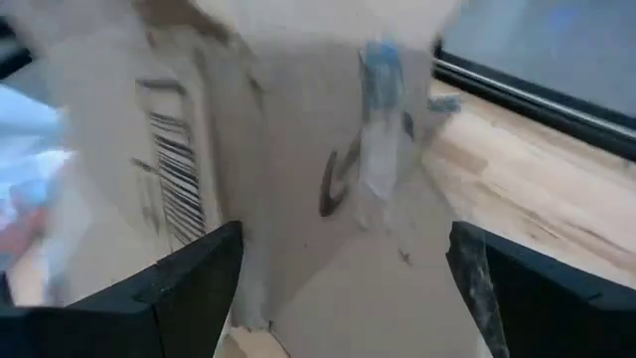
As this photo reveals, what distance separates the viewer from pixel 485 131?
0.471m

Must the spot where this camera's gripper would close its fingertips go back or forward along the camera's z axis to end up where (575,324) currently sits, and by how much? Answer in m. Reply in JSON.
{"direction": "back", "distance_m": 0.050}

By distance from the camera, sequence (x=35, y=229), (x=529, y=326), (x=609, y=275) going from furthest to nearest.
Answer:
(x=35, y=229)
(x=609, y=275)
(x=529, y=326)

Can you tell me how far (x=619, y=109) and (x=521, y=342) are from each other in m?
0.533

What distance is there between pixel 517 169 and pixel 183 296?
46.8 cm

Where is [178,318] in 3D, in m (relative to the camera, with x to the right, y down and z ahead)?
(-0.028, 0.028, 0.065)

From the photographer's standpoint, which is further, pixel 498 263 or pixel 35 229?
pixel 35 229

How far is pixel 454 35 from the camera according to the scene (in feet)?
1.982

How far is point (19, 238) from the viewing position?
55.1cm

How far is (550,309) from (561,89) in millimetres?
547

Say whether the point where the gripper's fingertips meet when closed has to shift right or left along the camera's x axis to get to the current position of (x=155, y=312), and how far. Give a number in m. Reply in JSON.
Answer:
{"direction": "left", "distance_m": 0.039}

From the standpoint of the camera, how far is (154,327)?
0.057 meters

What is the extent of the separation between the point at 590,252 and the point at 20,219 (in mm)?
833

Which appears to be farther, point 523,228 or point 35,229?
point 35,229

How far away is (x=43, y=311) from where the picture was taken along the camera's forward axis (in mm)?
36

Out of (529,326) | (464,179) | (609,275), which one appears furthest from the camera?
(464,179)

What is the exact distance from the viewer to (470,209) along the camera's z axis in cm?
41.5

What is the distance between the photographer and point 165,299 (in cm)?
6.0

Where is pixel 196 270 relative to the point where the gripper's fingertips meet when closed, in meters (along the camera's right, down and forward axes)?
(-0.037, 0.002, -0.037)

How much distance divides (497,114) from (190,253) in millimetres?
517

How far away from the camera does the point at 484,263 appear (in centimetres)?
8.5

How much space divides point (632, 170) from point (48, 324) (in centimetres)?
54.4

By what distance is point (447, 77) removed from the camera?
1.775 feet

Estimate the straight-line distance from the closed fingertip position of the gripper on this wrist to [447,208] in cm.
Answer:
35.2

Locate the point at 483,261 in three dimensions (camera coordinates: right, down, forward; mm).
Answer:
(45, 22, 86)

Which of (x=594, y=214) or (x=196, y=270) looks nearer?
(x=196, y=270)

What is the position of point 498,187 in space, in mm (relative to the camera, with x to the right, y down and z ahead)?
(239, 10, 421)
